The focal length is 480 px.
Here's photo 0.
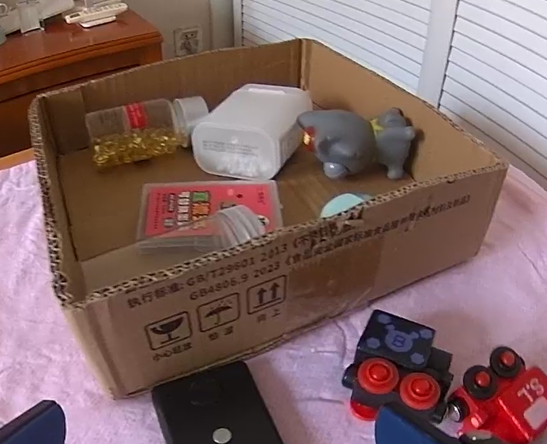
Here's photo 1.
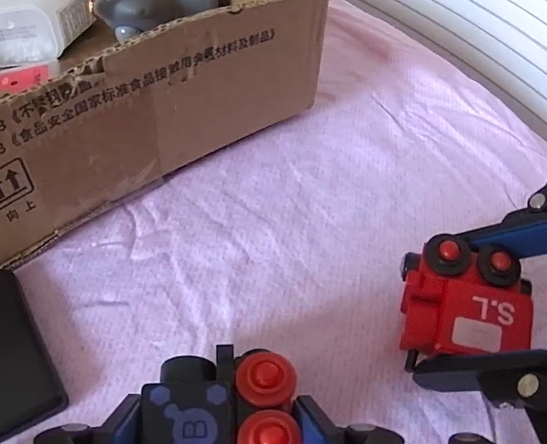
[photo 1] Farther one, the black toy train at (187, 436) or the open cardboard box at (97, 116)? The open cardboard box
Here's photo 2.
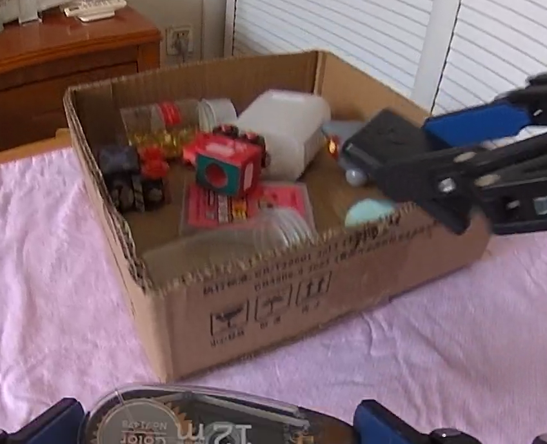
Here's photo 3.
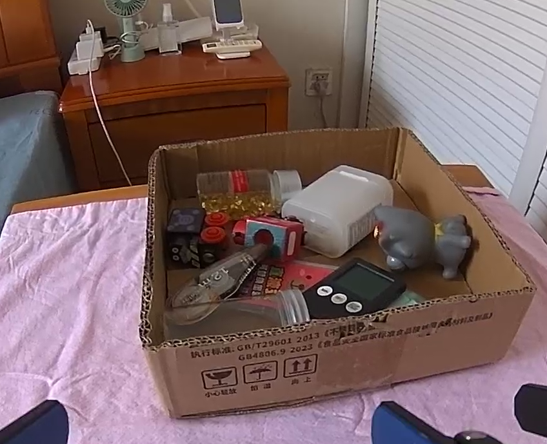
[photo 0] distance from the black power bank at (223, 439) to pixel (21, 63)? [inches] About 32.7 inches
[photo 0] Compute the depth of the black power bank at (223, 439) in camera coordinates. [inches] About 7.9 inches
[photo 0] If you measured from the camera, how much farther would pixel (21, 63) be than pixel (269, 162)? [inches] About 18.0 inches
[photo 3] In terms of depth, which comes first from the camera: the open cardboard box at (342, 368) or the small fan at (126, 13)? The open cardboard box
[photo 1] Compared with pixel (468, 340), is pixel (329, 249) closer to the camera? No
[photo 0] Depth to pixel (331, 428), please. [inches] About 8.5 inches
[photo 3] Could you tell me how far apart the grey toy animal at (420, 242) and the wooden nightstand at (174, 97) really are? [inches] About 28.3 inches
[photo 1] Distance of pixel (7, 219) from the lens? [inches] About 6.7 inches
